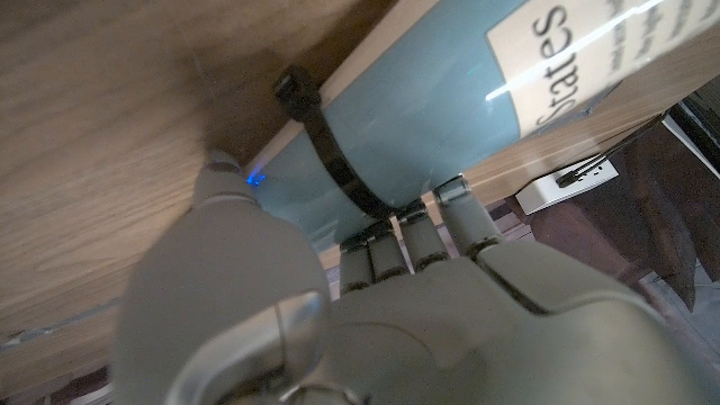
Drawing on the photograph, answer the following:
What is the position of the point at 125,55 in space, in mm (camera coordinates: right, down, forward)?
(-73, -45, 79)

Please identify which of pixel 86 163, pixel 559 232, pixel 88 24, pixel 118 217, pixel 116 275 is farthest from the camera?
pixel 559 232

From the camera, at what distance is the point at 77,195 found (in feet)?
0.386

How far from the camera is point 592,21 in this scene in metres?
0.072

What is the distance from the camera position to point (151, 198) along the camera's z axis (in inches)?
5.36

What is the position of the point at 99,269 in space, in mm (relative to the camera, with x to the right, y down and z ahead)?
(-182, 38, 178)

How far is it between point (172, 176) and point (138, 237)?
0.219 feet

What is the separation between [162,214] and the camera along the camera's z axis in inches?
5.92

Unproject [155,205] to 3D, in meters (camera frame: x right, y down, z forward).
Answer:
(-0.113, -0.003, 0.142)

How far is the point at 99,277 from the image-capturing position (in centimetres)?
18.7

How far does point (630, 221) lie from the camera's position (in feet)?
1.585

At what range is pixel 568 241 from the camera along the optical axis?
1.566ft

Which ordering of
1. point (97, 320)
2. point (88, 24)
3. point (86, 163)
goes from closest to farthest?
point (88, 24)
point (86, 163)
point (97, 320)

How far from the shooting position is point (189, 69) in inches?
3.50

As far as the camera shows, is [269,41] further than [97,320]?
No

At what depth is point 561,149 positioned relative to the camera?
33.6cm

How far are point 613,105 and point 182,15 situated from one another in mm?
381

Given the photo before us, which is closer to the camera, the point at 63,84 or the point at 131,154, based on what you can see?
the point at 63,84

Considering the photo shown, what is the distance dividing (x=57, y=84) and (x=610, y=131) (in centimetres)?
52.3

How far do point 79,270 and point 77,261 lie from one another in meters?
0.015

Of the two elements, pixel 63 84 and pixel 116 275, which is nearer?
pixel 63 84

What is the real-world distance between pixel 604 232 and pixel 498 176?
0.323m
